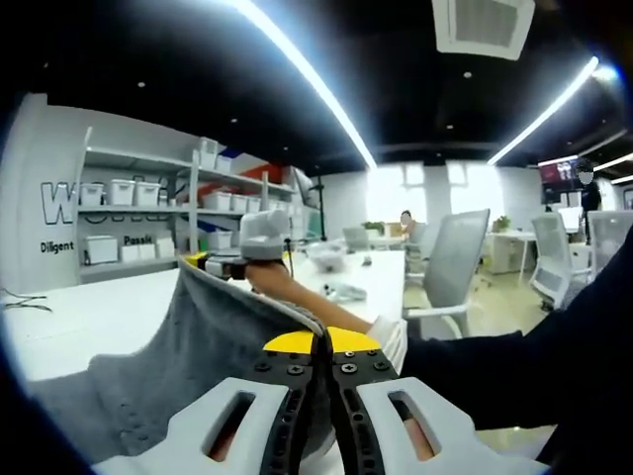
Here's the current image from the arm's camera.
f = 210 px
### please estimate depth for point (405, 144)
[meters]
around 4.106 m

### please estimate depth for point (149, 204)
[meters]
around 1.632 m

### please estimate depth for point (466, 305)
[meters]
around 0.553 m

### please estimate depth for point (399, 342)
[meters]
around 0.219 m

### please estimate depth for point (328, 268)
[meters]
around 0.927 m

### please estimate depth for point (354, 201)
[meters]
around 5.422 m

